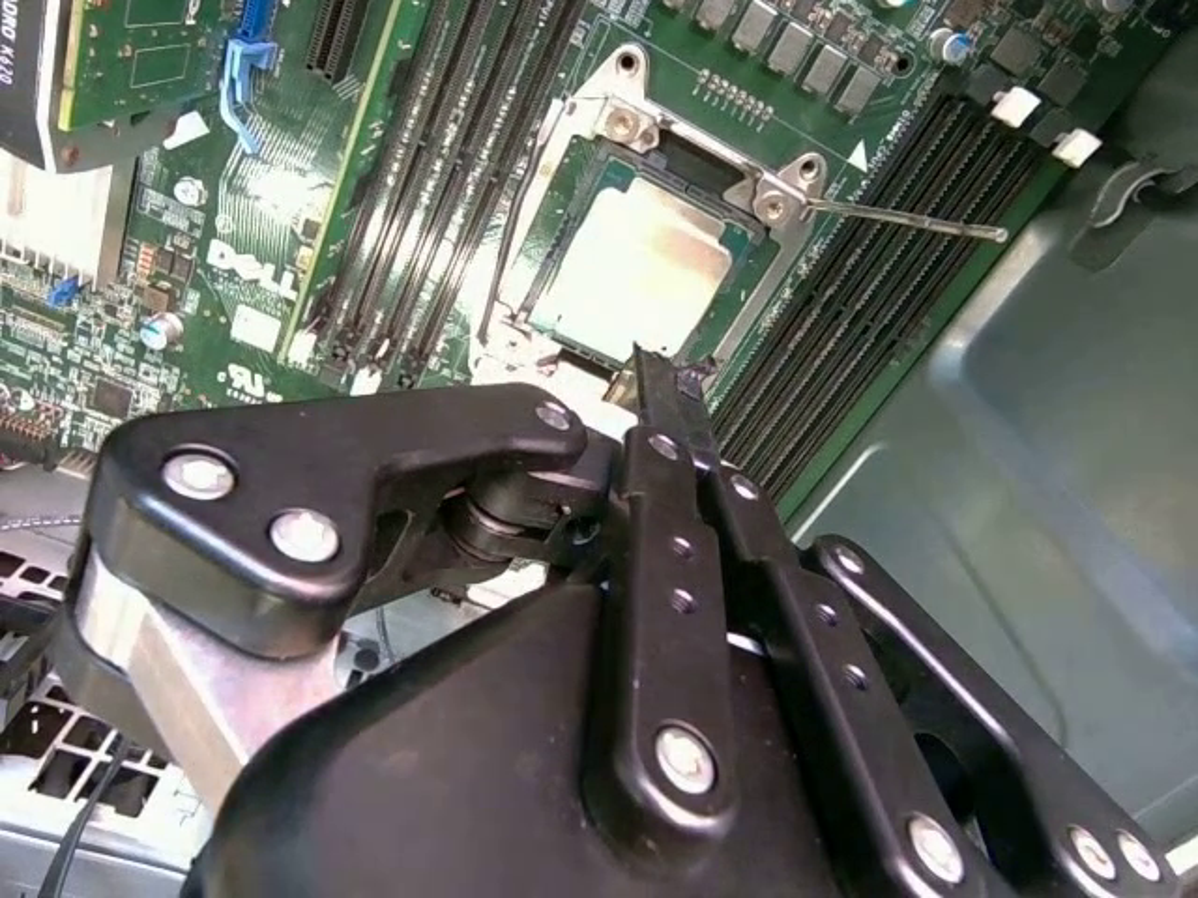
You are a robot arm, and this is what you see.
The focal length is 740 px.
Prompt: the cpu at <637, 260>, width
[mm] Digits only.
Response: 42

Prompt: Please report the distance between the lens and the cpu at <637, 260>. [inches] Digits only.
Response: 8.1

